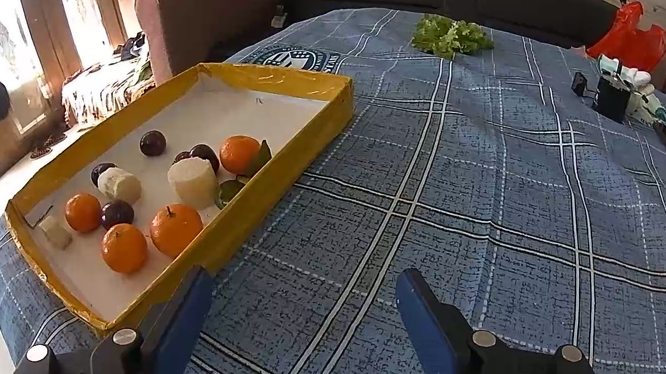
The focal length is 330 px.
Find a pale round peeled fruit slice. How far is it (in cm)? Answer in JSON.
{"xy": [193, 180], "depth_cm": 23.5}
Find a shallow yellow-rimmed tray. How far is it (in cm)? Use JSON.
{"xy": [291, 107], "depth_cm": 36.6}
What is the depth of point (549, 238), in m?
0.191
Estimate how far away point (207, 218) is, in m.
0.243
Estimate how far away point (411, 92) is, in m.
0.357
